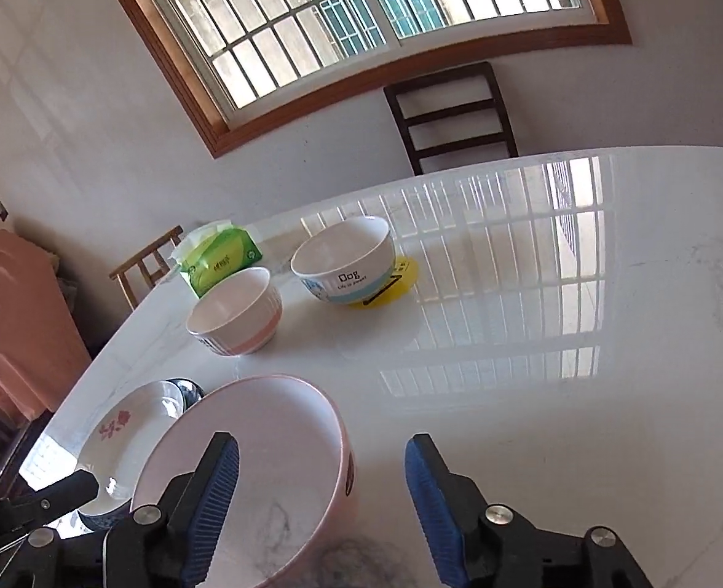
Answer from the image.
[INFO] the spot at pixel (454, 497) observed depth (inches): 3.2
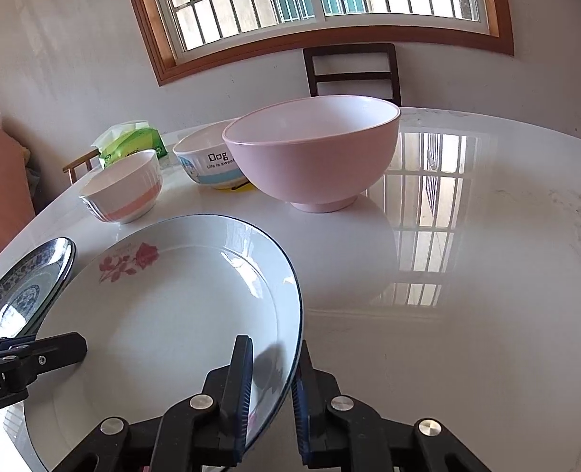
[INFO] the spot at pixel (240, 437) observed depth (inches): 2.4
